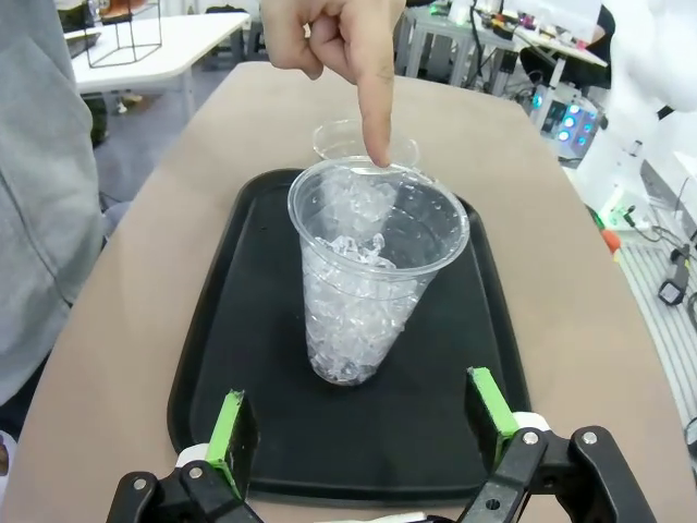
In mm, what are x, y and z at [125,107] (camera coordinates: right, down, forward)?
(-1520, -1091, 2217)

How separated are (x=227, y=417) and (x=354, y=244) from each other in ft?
0.496

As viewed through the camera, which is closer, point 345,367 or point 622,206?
point 345,367

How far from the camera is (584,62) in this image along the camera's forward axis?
6.443ft

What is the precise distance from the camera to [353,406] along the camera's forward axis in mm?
276

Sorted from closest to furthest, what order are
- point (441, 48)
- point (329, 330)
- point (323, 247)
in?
point (323, 247) → point (329, 330) → point (441, 48)

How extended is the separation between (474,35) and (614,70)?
1.449 metres

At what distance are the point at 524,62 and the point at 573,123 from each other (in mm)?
545

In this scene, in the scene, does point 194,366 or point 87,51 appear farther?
point 87,51

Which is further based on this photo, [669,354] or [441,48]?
[441,48]

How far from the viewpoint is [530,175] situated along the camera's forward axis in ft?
1.747

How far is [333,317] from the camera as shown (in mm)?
213

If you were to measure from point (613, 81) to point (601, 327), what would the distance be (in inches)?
19.99

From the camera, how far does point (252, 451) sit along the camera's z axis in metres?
0.124

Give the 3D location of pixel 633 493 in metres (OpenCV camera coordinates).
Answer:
(0.067, 0.053, 0.065)

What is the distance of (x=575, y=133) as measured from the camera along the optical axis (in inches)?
89.24

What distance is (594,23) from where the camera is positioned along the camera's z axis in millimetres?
1477

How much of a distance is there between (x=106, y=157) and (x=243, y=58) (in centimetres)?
135.0

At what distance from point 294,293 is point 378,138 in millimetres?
173

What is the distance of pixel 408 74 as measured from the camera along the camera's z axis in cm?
202.1

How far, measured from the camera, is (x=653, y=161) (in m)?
2.126

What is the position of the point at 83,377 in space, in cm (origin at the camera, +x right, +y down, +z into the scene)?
(-21.5, 8.8, 25.9)

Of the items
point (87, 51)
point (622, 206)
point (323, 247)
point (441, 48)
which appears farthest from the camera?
point (441, 48)
